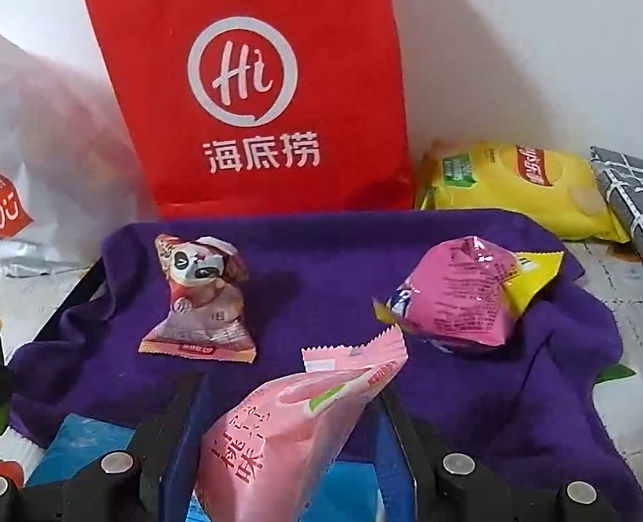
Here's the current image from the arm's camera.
(1) Given 20 cm, is the pink snack packet at column 287, row 461 nearer the camera than that? True or false?
Solution: True.
(2) Which one is less deep in the scene, the panda-print packet at column 200, row 299 or the yellow chip bag at column 522, row 184?
Solution: The panda-print packet.
(3) Next: the pink-and-yellow packet at column 463, row 299 or pixel column 84, row 48, which is closer to the camera?
Solution: The pink-and-yellow packet at column 463, row 299.
(4) If I'm looking through this camera, how far away is the purple cloth at column 349, row 281?
Solution: ~31.0 cm.
